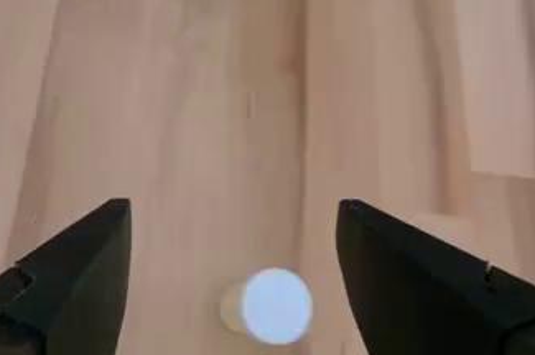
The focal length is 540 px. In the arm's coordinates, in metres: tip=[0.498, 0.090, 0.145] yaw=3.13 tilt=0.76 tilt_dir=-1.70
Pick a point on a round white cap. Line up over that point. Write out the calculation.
Round white cap: at (275, 308)
Going straight down, the gripper lands at: (179, 290)
Error right in the picture ≈ 0.030 m
Error up in the picture ≈ -0.011 m
Picture right, in the arm's axes = (cos(yaw), sin(yaw)) = (cos(3.13), sin(3.13)) = (-1.000, 0.012)
Picture up, in the arm's axes = (-sin(yaw), cos(yaw)) = (-0.012, -1.000)
Move = error right · picture right + error up · picture up = 0.030 · (-1.000, 0.012) + (-0.011) · (-0.012, -1.000) = (-0.030, 0.011) m
New position = tip + move = (0.498, 0.090) + (-0.030, 0.011) = (0.468, 0.101) m
Length of the move = √((-0.030)² + 0.011²) = 0.032 m
Lined up before the move (within 0.02 m)? 0.032 ≥ 0.02, so no
